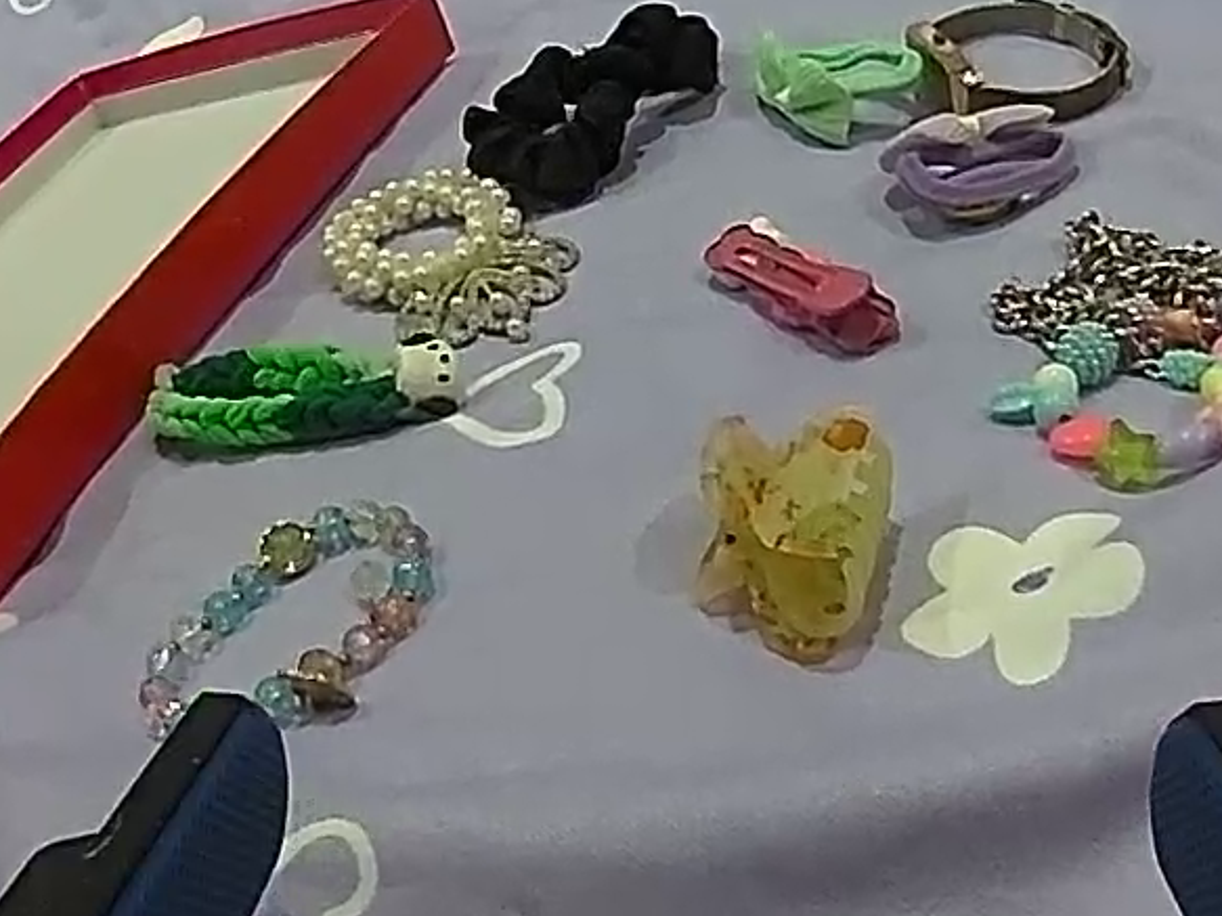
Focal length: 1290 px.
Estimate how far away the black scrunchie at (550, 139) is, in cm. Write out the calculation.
Real size ≈ 7.8 cm
Edge pixels: (497, 179), (696, 15)
Apparent size = √((696 − 497)² + (179 − 15)²) = 258 px
Distance from the camera = focal length × real size ÷ apparent size = 1290 × 7.8 ÷ 258 = 39.0 cm
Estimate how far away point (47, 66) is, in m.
0.59
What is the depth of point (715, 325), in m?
0.31
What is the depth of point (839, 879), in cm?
17.8
